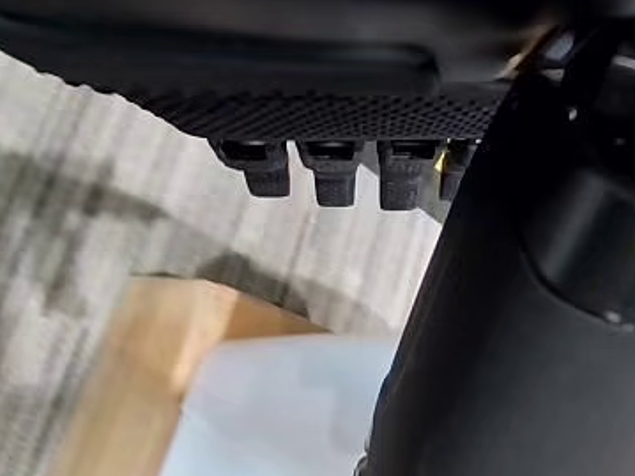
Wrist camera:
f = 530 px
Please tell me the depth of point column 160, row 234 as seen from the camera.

59.3 centimetres.

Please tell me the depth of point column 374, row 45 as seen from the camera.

5.7 centimetres.

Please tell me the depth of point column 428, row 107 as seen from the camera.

8.4 centimetres.

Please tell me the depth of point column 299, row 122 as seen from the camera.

9.4 centimetres.

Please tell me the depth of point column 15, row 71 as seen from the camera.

52.0 centimetres.

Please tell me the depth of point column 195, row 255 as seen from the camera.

61.5 centimetres.

